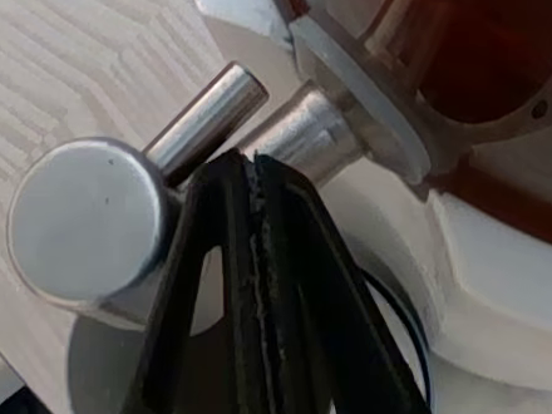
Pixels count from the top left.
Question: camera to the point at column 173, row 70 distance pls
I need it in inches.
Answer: 15.3 inches.

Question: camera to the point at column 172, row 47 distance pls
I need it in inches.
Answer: 15.4 inches.

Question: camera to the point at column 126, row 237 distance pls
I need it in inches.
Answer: 4.9 inches.

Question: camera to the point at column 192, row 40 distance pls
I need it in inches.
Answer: 15.4 inches.

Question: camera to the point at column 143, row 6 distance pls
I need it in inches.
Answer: 15.7 inches.

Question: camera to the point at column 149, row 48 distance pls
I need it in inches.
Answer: 15.5 inches.

